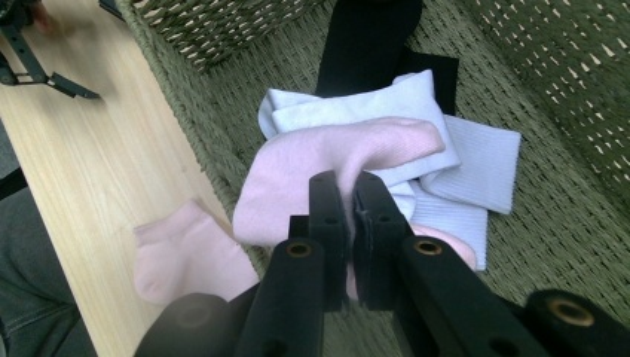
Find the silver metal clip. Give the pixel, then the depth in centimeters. No silver metal clip in view, so I can't say.
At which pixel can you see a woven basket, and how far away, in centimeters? (565, 201), 25.9 centimeters
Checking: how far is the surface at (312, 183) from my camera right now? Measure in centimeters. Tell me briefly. The depth is 10.6 centimeters.
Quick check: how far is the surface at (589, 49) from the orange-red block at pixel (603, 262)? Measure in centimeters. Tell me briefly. I can't answer that: there isn't an orange-red block in the photo.
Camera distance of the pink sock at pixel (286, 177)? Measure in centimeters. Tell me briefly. I'd estimate 14.3 centimeters.
